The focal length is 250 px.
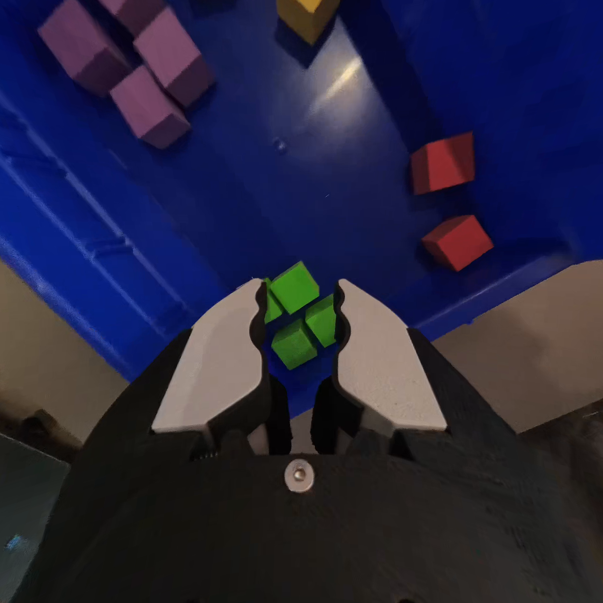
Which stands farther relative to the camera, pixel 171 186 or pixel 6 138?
pixel 171 186

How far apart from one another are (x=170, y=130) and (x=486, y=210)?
0.21 metres

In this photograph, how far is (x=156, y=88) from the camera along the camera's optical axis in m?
0.14

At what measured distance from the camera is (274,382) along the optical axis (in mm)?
128

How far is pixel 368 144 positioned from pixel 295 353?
0.489ft

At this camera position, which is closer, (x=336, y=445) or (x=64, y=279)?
(x=64, y=279)

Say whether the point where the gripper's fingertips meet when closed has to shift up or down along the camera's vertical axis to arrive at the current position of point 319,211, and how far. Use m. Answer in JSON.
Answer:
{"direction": "up", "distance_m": 0.053}

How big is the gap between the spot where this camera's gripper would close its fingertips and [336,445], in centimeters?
9.5

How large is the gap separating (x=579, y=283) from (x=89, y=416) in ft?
1.42

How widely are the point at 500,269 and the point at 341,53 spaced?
0.16 meters

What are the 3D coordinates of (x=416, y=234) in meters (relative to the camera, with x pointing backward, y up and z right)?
(-0.180, 0.048, 0.082)

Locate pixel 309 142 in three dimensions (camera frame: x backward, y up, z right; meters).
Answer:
(-0.165, 0.104, 0.005)

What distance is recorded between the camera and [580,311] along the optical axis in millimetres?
193

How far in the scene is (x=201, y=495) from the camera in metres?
0.05

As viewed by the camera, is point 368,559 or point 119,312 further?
point 119,312

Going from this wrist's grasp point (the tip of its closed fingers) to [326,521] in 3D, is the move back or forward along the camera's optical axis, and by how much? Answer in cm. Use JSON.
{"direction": "back", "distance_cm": 10.0}

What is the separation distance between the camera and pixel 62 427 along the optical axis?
0.959 feet

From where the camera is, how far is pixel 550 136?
11.0 cm

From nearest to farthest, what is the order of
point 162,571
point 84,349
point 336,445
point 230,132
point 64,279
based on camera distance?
point 162,571, point 64,279, point 336,445, point 230,132, point 84,349

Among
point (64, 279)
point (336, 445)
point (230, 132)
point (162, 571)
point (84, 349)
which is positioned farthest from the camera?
point (84, 349)

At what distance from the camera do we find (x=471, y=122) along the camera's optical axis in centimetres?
13.8

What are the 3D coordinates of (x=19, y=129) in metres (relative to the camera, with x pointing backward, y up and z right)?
(-0.120, 0.081, -0.134)

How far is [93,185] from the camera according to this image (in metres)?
0.14

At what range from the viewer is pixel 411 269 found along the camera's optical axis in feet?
0.61

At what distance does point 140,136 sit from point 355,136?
0.13m

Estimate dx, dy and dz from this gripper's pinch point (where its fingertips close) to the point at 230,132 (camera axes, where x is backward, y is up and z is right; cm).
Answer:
(-2.2, 10.1, -4.6)

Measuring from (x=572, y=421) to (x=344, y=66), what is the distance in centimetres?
39.7
